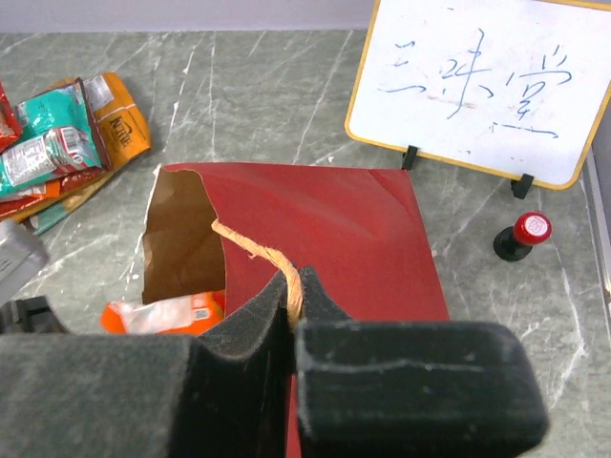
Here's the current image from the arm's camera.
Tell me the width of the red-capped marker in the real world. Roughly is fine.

Approx. 3 cm

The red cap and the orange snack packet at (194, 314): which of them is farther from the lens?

The red cap

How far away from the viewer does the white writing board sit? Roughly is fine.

Approx. 47 cm

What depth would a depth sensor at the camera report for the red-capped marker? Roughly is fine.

Approx. 44 cm

